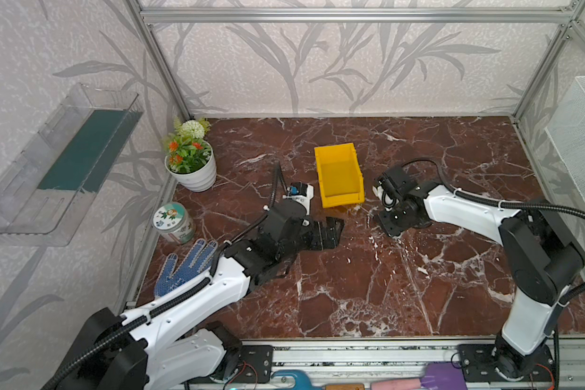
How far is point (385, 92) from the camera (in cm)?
121.2
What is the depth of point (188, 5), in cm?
95.6
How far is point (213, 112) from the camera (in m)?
1.271
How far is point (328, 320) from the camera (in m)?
0.814
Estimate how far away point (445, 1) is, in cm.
96.2
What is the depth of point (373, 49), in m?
1.079
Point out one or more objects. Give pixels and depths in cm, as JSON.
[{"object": "purple trowel pink handle", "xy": [445, 381], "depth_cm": 72.8}, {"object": "aluminium base rail", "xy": [309, 371], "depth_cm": 75.2}]
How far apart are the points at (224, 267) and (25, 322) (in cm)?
41.4
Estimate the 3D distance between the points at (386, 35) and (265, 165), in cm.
54.8
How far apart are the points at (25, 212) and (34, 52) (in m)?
0.297
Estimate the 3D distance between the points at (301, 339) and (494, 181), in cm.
71.0
